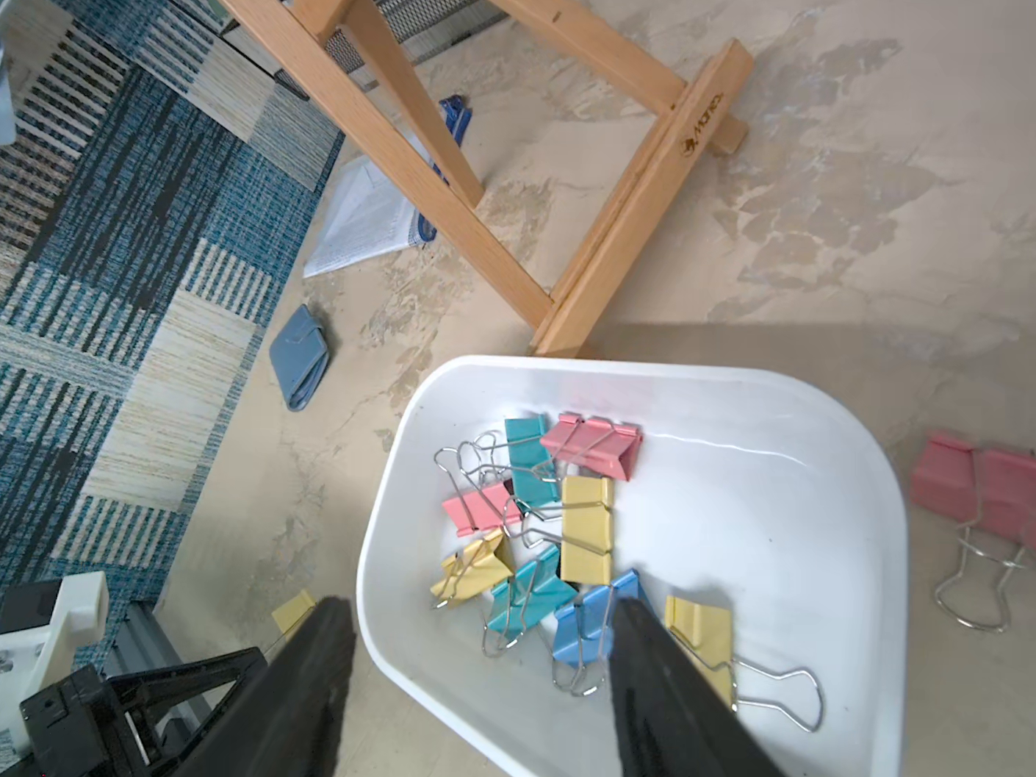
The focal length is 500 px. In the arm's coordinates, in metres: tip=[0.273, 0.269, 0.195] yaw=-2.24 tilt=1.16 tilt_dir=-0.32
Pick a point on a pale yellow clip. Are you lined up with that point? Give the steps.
Pale yellow clip: pixel (480, 565)
Where the gripper would land if lowered vertically: (741, 665)
Error right in the image ≈ -0.130 m
Error up in the image ≈ 0.049 m
Image right, in the arm's axes = (cos(yaw), sin(yaw)) = (cos(-2.24), sin(-2.24)) = (-0.620, -0.784)
Image up, in the arm's axes = (-sin(yaw), cos(yaw)) = (0.784, -0.620)
Move = error right * image right + error up * image up = -0.130 * (-0.620, -0.784) + 0.049 * (0.784, -0.620) = (0.119, 0.072) m
New position = tip + move = (0.273, 0.269) + (0.119, 0.072) = (0.392, 0.341) m
Distance to move = sqrt(0.119^2 + 0.072^2) = 0.139 m
Lined up (within 0.02 m)? 0.139 >= 0.02, so no
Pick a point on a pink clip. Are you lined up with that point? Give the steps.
Pink clip: pixel (593, 442)
Where the gripper would land if lowered vertically: (741, 665)
Error right in the image ≈ -0.047 m
Error up in the image ≈ 0.101 m
Image right, in the arm's axes = (cos(yaw), sin(yaw)) = (cos(-2.24), sin(-2.24)) = (-0.620, -0.784)
Image up, in the arm's axes = (-sin(yaw), cos(yaw)) = (0.784, -0.620)
Move = error right * image right + error up * image up = -0.047 * (-0.620, -0.784) + 0.101 * (0.784, -0.620) = (0.108, -0.026) m
New position = tip + move = (0.273, 0.269) + (0.108, -0.026) = (0.381, 0.243) m
Distance to move = sqrt(0.108^2 + (-0.026)^2) = 0.111 m
Lined up (within 0.02 m)? 0.111 >= 0.02, so no
